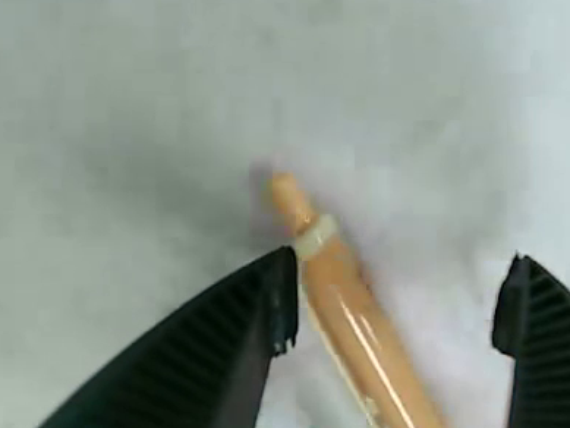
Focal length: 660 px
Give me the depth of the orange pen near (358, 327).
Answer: 0.152 m
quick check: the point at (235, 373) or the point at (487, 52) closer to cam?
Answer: The point at (235, 373)
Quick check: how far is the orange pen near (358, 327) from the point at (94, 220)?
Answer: 0.062 m
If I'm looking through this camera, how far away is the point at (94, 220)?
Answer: 0.144 m
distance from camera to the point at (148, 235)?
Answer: 0.146 m
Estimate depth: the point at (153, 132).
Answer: 0.138 m
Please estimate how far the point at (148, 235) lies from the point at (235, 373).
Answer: 0.051 m
